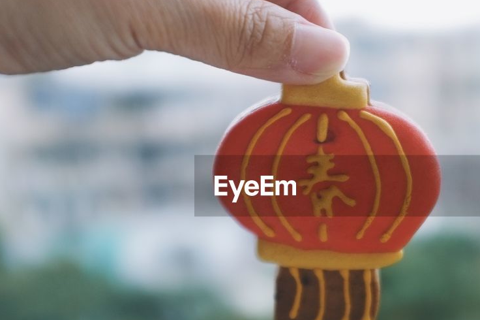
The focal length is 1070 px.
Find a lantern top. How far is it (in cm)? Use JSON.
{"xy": [329, 93], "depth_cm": 31.1}
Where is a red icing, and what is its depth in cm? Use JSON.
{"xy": [342, 165], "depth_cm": 30.9}
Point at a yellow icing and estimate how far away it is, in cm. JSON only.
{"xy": [322, 257], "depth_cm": 32.2}
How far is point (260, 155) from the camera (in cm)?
31.1
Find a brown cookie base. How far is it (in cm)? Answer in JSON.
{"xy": [326, 298], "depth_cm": 32.4}
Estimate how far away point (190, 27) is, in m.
0.302
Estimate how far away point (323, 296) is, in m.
0.324
